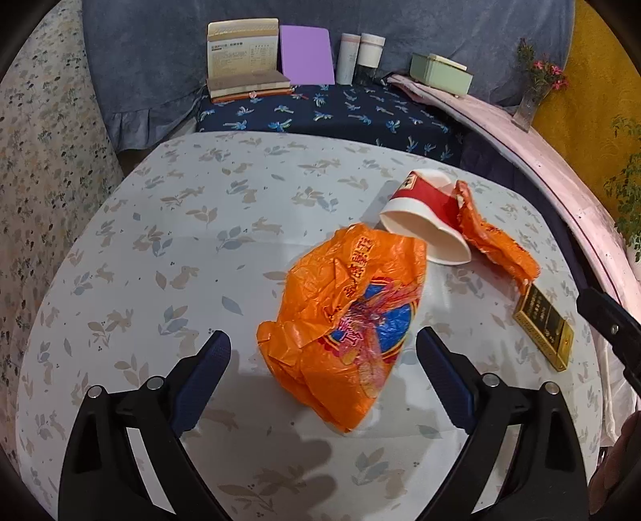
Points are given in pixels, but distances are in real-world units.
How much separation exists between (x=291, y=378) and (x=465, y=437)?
130mm

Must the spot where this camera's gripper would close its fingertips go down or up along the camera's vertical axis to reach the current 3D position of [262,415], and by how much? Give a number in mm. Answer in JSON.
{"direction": "down", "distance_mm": 55}

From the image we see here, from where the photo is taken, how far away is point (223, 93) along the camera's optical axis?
1.486 feet

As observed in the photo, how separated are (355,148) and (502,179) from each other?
53.4 cm

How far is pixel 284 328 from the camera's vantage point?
0.403ft

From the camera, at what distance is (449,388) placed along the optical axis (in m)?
0.074

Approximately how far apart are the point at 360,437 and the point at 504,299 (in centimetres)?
18.1

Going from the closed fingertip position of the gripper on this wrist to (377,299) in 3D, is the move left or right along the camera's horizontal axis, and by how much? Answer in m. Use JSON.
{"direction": "right", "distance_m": 0.040}

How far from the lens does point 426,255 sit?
7.21 inches

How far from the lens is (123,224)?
0.196 metres

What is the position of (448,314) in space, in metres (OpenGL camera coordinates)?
(0.100, -0.043, -0.174)

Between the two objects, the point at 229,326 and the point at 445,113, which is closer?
the point at 229,326

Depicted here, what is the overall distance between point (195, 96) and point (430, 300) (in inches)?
30.08

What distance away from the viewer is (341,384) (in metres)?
0.126

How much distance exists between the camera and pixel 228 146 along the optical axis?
295 millimetres

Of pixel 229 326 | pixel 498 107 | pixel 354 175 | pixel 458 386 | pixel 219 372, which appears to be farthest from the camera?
pixel 498 107

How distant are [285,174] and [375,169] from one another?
0.358 ft

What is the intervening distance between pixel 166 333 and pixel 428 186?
24.8 cm

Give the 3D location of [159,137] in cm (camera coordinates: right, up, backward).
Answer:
(-47.5, 35.9, -54.1)

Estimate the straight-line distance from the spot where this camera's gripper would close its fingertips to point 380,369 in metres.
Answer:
0.047

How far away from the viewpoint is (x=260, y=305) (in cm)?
16.4

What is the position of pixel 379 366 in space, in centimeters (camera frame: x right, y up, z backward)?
(3.5, -6.4, -13.7)

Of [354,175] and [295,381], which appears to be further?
[354,175]

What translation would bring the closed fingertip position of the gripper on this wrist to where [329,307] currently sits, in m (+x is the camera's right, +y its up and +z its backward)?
(0.005, 0.006, -0.019)

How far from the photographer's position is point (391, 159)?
11.98 inches

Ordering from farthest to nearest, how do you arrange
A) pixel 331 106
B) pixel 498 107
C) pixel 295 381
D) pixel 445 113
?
pixel 498 107, pixel 445 113, pixel 331 106, pixel 295 381

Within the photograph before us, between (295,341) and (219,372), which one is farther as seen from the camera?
(295,341)
